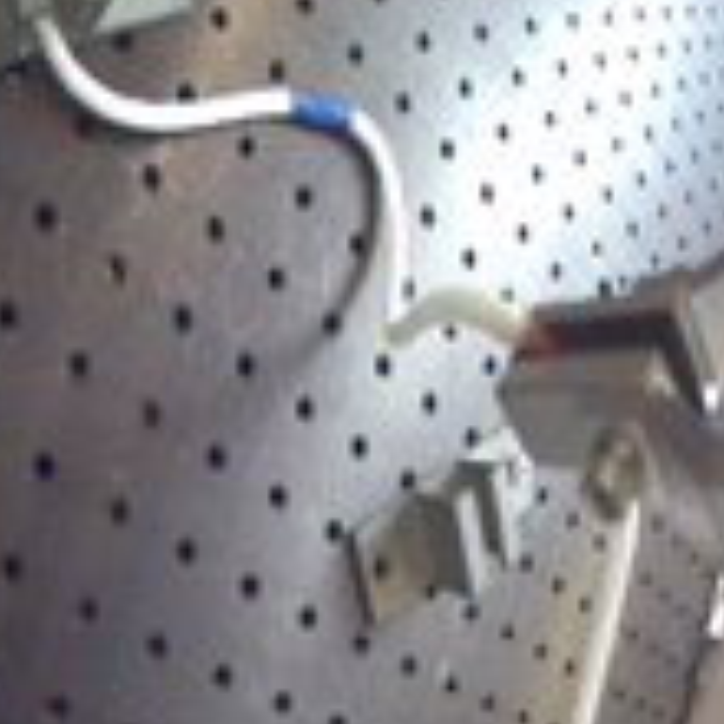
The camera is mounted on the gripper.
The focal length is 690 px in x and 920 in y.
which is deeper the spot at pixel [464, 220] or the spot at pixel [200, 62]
the spot at pixel [464, 220]

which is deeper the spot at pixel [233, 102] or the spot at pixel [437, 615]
the spot at pixel [437, 615]

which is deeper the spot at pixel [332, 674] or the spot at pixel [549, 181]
the spot at pixel [549, 181]

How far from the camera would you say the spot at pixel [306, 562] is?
9.5 inches

